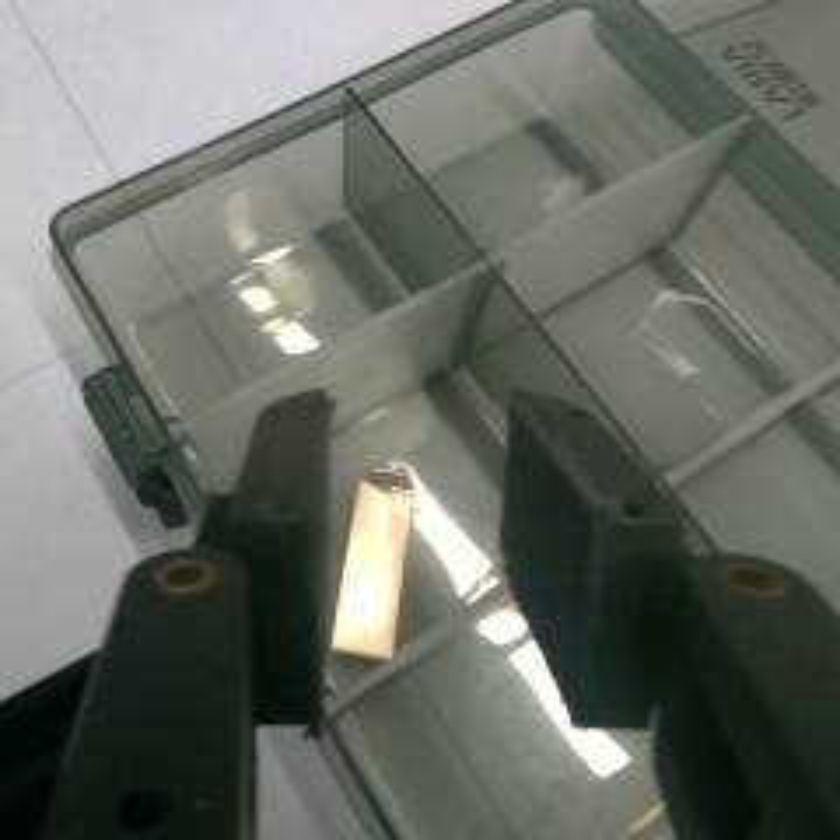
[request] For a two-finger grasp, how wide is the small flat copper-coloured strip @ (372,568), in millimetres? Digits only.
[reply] 12
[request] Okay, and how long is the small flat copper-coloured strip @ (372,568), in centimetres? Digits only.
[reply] 3.7
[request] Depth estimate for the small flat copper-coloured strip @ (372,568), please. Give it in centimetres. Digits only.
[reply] 14.9
